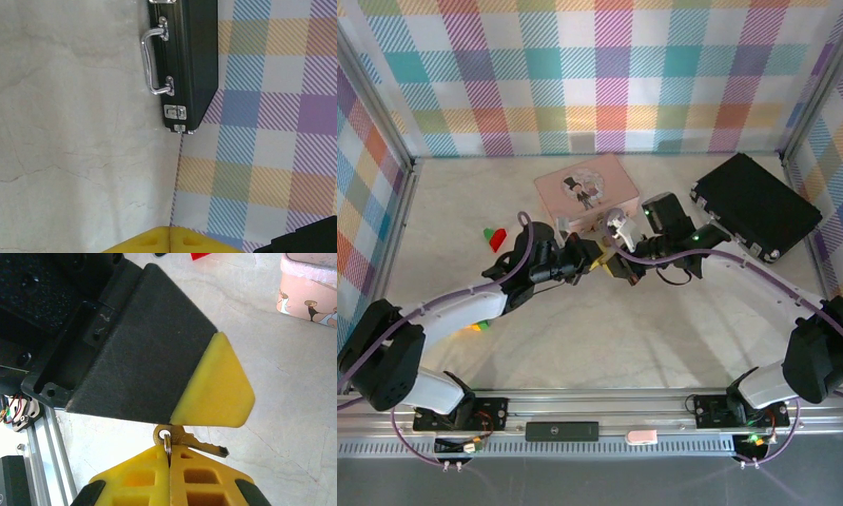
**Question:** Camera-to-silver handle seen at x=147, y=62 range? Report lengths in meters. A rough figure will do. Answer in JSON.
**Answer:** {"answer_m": 0.45}

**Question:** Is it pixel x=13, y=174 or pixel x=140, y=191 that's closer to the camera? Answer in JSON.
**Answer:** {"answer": "pixel x=13, y=174"}

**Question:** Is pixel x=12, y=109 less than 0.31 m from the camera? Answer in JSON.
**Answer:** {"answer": true}

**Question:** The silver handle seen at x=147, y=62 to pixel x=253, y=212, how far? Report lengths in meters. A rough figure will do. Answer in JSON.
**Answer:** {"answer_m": 0.43}

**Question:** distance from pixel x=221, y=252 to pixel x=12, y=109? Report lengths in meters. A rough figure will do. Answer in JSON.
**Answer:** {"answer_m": 0.22}

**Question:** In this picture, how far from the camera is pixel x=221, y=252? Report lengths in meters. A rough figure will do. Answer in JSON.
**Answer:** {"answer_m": 0.07}

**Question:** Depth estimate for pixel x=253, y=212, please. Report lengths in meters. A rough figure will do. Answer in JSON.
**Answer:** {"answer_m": 0.65}

